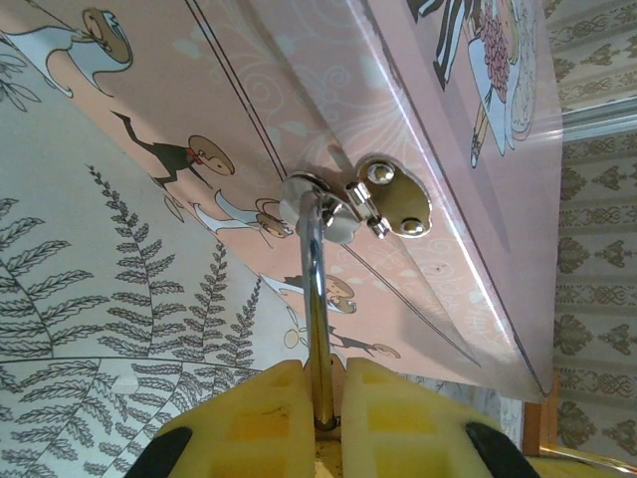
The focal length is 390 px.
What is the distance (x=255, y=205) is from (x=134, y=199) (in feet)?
0.13

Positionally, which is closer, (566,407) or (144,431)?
(144,431)

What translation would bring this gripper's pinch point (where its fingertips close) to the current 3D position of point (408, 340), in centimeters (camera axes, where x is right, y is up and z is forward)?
(3.2, -0.5, 5.9)

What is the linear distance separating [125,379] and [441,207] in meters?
0.10

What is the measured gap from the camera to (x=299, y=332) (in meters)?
0.17

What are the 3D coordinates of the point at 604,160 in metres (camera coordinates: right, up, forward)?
(0.518, 0.144, 0.703)

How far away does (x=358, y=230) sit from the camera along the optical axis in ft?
0.32

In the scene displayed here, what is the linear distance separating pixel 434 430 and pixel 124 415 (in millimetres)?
88

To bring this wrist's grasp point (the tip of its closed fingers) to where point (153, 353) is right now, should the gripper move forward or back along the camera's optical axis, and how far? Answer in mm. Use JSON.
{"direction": "forward", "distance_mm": 22}

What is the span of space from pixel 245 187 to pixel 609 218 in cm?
77.4

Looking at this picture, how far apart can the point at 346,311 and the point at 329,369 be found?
6.9cm

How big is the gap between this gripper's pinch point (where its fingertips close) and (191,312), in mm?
56

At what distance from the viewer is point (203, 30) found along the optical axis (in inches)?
2.51

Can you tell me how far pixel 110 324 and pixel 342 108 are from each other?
0.286 ft

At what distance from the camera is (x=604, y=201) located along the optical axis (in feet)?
2.24

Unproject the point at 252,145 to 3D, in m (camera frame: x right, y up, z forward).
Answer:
(-0.015, 0.020, 0.084)

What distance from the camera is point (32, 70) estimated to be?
9.5 cm

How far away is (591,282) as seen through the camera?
656 millimetres

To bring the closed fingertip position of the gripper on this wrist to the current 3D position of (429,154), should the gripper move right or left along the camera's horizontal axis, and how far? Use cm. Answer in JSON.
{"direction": "right", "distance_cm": 1.8}

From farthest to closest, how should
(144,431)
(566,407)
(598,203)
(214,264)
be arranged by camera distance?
(598,203), (566,407), (214,264), (144,431)

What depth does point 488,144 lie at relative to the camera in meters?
0.10

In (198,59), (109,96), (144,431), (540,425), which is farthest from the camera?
(540,425)

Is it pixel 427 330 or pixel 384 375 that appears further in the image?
pixel 427 330

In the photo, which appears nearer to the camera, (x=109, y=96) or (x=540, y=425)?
(x=109, y=96)

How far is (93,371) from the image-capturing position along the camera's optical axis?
0.10 meters

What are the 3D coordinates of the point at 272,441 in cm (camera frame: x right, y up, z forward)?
(-0.8, -3.2, 6.1)

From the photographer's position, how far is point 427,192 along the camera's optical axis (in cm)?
7.6
